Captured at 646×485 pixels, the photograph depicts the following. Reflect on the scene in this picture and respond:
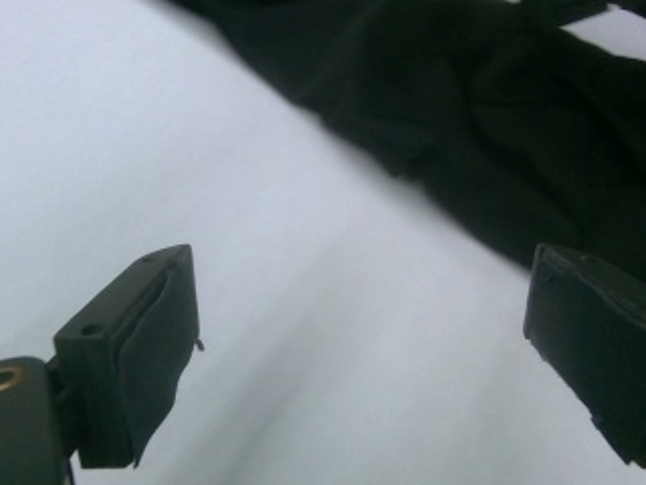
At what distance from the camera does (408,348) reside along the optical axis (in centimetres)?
16.7

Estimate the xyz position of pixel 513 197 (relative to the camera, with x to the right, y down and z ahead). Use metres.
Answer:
(0.095, -0.023, 0.219)

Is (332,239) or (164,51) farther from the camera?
(164,51)

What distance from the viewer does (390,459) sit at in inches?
5.67

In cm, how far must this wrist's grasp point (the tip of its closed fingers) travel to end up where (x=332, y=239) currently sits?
7.7

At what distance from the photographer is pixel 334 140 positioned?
224 mm

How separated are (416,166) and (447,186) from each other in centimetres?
1.8

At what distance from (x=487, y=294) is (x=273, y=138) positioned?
12.4cm

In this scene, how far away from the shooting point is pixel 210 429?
13.9 cm

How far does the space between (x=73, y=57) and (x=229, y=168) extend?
0.361ft

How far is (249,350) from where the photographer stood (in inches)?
6.14

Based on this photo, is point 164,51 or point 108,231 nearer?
point 108,231

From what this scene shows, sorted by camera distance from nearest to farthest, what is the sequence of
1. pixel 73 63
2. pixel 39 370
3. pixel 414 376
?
pixel 39 370 < pixel 414 376 < pixel 73 63

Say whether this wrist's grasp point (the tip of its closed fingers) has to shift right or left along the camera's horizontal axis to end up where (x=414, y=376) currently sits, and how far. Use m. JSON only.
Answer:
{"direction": "right", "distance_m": 0.025}

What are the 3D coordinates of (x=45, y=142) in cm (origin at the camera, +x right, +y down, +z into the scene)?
(-12.4, -4.5, 19.1)

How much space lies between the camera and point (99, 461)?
68 millimetres

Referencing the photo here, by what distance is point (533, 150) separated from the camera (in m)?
0.244

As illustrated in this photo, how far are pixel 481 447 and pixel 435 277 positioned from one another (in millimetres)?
67

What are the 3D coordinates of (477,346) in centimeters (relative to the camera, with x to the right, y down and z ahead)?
(6.1, 4.1, 17.3)

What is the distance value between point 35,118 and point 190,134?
0.070 m

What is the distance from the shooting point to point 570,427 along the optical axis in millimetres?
161

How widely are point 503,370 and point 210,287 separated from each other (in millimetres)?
117

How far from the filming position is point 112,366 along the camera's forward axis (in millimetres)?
63

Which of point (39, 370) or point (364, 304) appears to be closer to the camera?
point (39, 370)

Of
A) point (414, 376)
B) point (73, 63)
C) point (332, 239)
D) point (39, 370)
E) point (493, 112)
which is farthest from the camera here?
point (493, 112)

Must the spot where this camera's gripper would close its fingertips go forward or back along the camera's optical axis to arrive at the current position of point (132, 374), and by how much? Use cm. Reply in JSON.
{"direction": "back", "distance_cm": 4.4}

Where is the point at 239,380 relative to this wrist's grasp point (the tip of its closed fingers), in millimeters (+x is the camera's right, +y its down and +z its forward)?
(-37, 41, 37)
